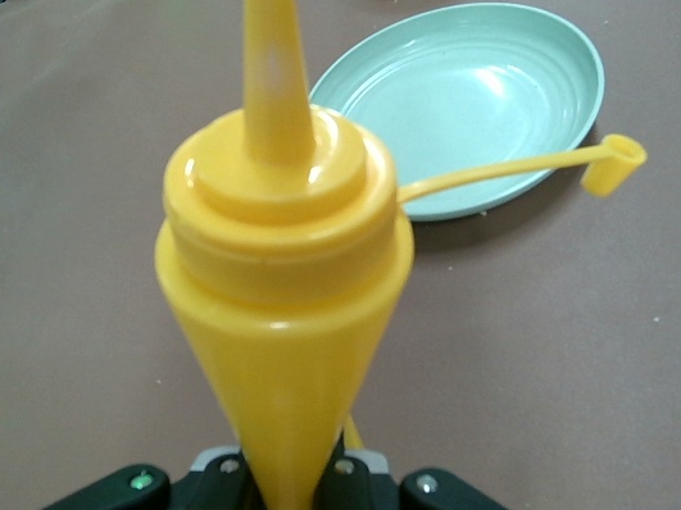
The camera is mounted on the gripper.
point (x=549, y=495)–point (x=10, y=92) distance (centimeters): 71.0
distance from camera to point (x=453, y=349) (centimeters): 25.8
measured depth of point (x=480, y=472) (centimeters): 22.4
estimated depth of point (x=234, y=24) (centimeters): 52.5
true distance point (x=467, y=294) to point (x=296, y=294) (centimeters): 21.0
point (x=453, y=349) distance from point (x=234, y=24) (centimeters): 43.3
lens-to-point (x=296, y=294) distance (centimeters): 7.7
